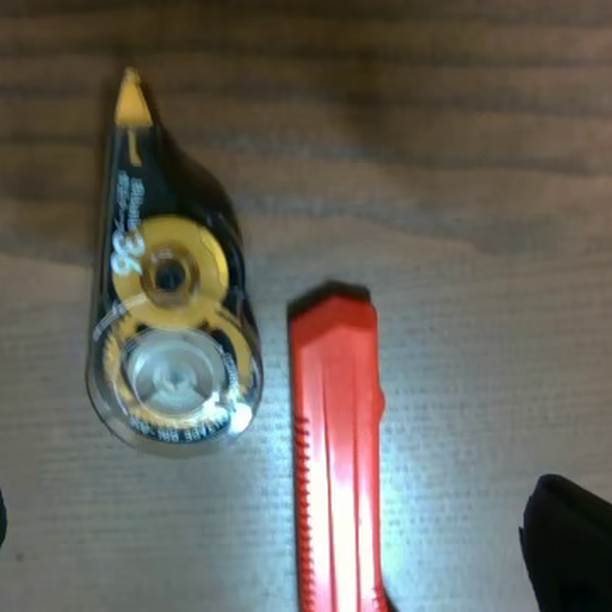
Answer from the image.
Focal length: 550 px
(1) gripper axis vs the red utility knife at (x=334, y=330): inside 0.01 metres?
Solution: No.
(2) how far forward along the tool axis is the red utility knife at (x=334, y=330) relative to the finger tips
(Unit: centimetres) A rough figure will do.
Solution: 6
